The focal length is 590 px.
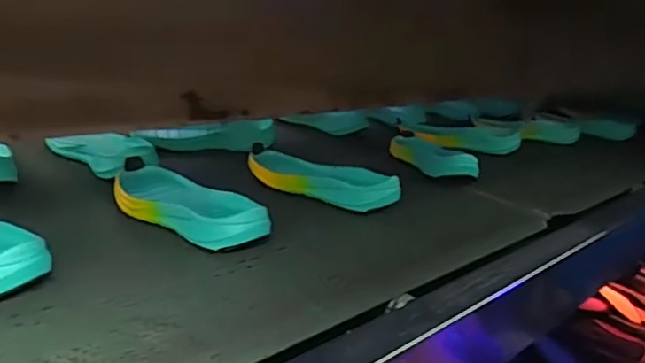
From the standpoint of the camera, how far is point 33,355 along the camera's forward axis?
0.39 meters

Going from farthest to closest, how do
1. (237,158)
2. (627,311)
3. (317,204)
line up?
1. (627,311)
2. (237,158)
3. (317,204)

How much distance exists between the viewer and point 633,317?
1.52 metres

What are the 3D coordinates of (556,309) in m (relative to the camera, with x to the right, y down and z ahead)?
(0.553, 0.302, 1.386)

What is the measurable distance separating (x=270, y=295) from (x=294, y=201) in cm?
24.7

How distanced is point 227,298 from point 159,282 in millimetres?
63

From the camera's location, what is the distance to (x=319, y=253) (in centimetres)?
59.0

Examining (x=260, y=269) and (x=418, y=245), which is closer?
(x=260, y=269)

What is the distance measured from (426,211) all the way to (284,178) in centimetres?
18.6

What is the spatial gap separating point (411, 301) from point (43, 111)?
1.530 feet

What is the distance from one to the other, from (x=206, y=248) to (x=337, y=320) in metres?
0.16

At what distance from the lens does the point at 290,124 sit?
1.13 meters

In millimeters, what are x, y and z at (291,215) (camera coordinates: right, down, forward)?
(-36, 40, 693)

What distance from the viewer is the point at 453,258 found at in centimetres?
60.0

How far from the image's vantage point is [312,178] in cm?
75.0

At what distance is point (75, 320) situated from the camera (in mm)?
439

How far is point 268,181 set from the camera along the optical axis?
2.515 feet

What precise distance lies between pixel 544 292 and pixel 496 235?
82.0cm

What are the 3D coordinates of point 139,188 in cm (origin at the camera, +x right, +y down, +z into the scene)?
(-21.3, 0.8, 68.2)

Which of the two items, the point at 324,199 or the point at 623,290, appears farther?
the point at 623,290

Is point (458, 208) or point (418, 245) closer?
point (418, 245)

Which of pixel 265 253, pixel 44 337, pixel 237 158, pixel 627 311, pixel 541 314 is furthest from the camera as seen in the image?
pixel 627 311

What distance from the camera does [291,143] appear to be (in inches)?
40.23
